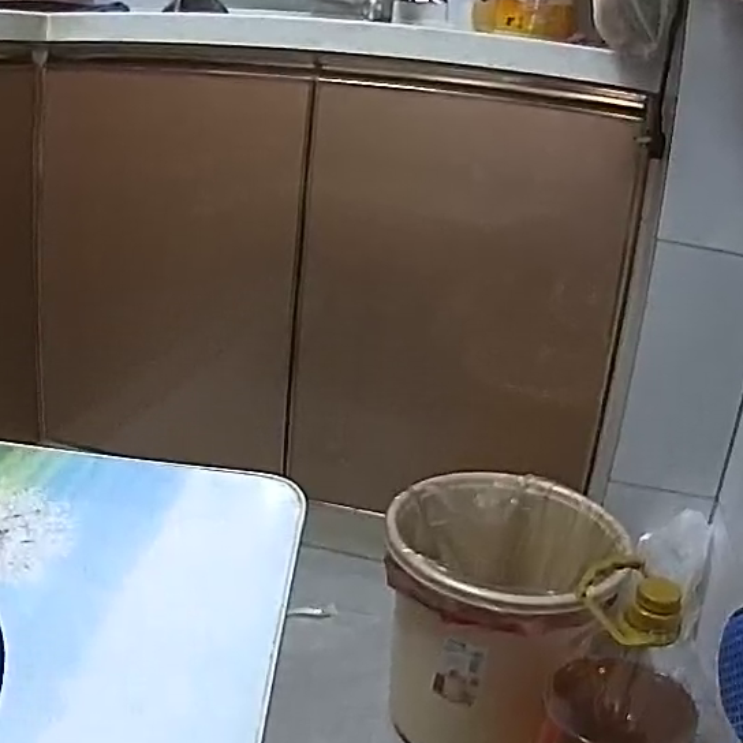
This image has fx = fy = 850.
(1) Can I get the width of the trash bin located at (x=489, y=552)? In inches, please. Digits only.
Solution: 8.2
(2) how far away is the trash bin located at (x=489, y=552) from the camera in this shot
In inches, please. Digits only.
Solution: 40.2
